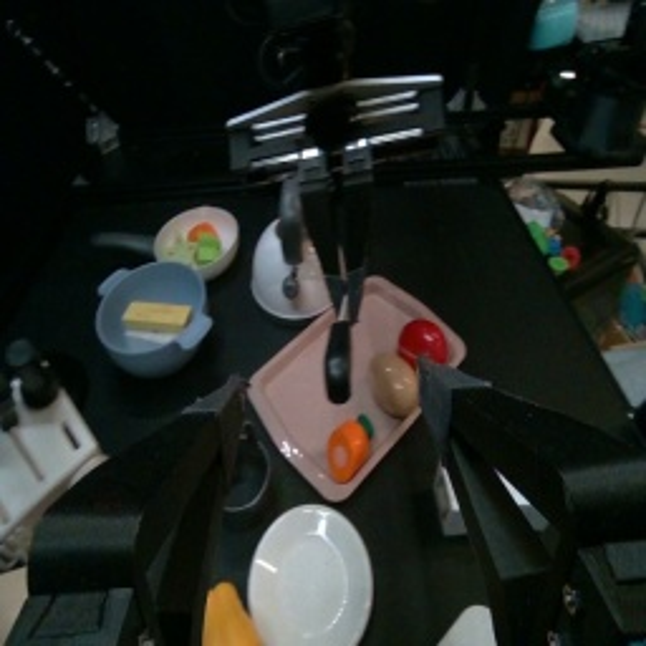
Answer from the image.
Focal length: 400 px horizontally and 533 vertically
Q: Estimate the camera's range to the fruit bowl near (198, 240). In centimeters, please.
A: about 52.1 cm
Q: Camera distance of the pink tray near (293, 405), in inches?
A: about 16.1 in
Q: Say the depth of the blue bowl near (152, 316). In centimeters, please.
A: about 43.2 cm
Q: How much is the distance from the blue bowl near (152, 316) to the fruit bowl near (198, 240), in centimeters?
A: about 11.9 cm
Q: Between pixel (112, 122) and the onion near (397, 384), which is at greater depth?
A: pixel (112, 122)
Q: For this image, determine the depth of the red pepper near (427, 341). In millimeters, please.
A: about 402 mm
